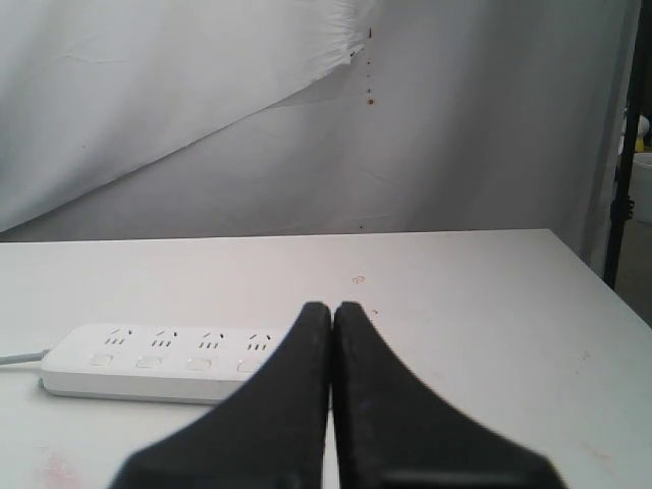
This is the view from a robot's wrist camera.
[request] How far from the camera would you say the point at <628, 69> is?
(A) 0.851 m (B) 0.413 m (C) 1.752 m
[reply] (A)
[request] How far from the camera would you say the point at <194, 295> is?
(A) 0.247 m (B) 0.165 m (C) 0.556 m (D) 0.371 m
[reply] (C)
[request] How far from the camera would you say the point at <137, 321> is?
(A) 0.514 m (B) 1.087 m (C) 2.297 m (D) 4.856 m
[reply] (A)
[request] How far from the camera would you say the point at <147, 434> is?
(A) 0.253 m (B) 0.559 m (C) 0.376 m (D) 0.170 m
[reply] (C)
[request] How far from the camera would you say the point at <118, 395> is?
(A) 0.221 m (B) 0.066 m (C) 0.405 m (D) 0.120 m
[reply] (C)
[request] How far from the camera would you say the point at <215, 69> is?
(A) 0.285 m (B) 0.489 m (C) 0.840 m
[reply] (C)
